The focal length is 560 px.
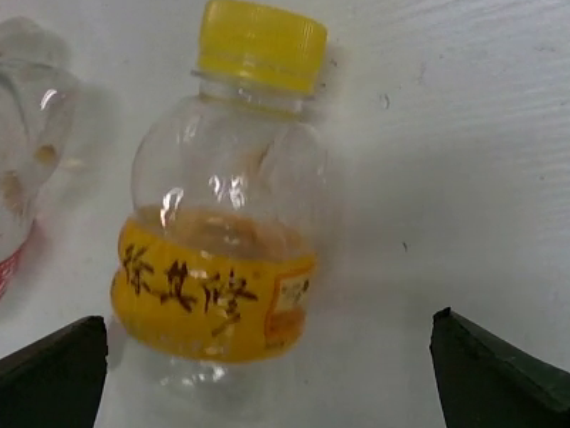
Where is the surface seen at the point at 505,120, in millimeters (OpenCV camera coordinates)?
(60, -26, 155)

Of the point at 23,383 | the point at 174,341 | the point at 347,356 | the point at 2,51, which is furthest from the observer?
the point at 347,356

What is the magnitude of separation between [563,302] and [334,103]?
0.290 ft

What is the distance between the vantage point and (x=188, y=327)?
13.3cm

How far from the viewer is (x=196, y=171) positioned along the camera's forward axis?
0.14 meters

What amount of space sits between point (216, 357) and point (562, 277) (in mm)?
100

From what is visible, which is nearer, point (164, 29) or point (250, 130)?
point (250, 130)

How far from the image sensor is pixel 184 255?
132 millimetres

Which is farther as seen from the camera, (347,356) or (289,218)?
(347,356)

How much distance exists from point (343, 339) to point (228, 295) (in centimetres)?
6.6

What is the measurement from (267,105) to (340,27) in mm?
38

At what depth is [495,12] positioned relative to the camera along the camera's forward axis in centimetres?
15.0

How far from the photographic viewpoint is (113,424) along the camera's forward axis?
0.23m

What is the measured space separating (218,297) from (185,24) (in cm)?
9.1

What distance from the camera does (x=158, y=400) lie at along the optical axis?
0.21 metres

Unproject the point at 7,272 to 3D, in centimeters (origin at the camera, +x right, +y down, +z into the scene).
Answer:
(-10.0, 2.1, 20.1)

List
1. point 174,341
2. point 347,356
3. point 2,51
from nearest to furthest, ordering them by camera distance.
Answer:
1. point 174,341
2. point 2,51
3. point 347,356

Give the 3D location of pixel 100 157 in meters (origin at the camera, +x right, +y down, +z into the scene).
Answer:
(-0.064, -0.020, 0.198)

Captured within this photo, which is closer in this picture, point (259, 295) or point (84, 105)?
point (259, 295)

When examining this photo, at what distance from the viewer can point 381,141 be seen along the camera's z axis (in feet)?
0.55

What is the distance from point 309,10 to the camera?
164 millimetres

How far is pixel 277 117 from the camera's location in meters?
0.15
